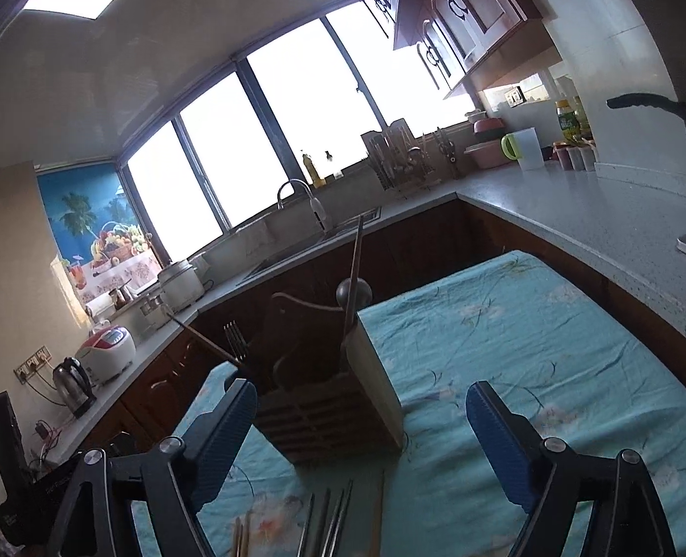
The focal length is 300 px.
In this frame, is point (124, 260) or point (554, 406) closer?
point (554, 406)

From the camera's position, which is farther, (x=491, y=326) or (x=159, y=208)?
(x=159, y=208)

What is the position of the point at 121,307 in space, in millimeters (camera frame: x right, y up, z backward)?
(-1423, -158, -1557)

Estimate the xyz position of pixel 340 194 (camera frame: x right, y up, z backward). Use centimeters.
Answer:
(-2.0, 49.4, -174.6)

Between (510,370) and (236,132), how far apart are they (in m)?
2.175

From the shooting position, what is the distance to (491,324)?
0.384 m

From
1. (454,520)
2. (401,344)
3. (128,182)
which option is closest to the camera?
(454,520)

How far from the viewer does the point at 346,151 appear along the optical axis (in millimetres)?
1821

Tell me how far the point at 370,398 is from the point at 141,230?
2557mm

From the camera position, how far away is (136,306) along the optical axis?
5.409ft

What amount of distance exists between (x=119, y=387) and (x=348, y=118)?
190.6cm

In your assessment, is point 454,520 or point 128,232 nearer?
point 454,520

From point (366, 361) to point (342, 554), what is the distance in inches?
7.34

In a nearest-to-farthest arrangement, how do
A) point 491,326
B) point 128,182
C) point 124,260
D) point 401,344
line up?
point 491,326 < point 401,344 < point 124,260 < point 128,182

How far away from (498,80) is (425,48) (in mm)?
426

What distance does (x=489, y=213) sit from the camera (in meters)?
0.814

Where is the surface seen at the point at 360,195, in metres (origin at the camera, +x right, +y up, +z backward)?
(0.097, 0.484, -1.728)

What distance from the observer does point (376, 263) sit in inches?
51.30

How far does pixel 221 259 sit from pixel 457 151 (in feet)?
5.372

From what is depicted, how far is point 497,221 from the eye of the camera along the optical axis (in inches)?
30.09

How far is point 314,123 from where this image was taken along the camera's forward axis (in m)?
1.797

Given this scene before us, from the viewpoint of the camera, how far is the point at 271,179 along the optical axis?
1.968 metres

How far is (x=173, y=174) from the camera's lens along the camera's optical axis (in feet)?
6.621
